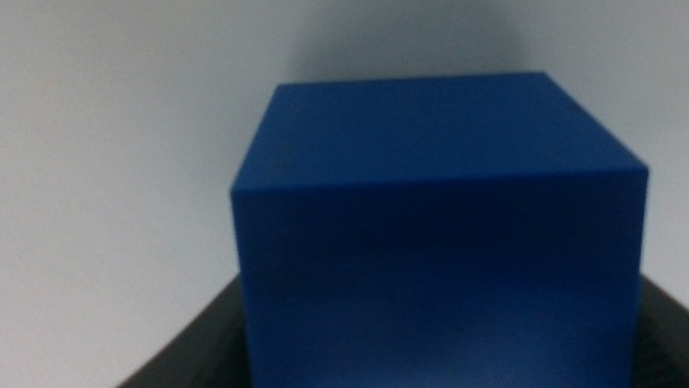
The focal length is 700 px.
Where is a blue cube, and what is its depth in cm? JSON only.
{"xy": [438, 193], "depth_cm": 9.6}
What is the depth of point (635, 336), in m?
0.092
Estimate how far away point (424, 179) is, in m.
0.095
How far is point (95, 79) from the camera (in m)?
0.162
